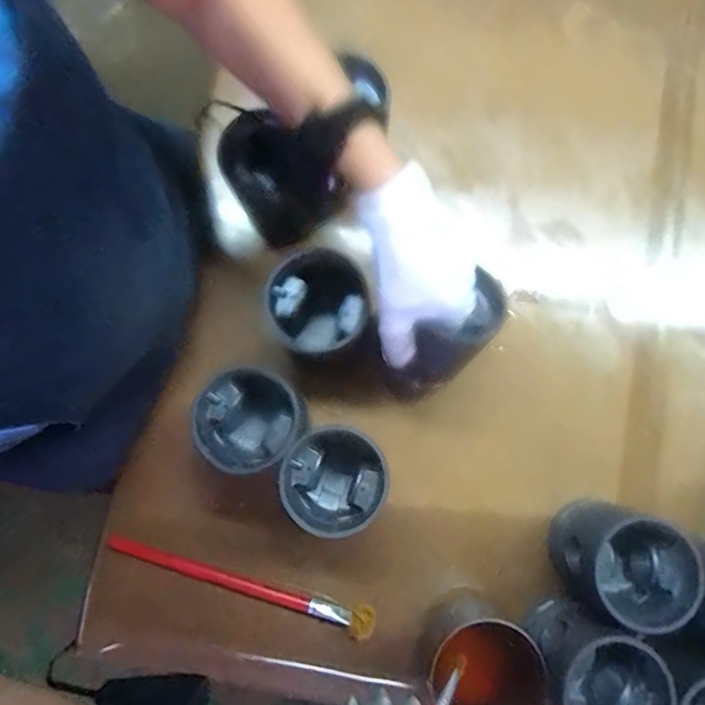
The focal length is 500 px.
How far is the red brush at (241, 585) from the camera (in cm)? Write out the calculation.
Edge pixels: (109, 548), (376, 622)
Real span across the view ~ 27.3 cm
Apparent span = sqrt((376 - 109)**2 + (622 - 548)**2) = 277 px
Depth = focal length * real span / apparent span = 500 * 27.3 / 277 = 49.3 cm
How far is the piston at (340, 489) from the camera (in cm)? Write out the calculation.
Edge pixels: (333, 426), (333, 539)
Real span across the view ~ 10.6 cm
Apparent span = 539 - 426 = 113 px
Depth = focal length * real span / apparent span = 500 * 10.6 / 113 = 46.9 cm
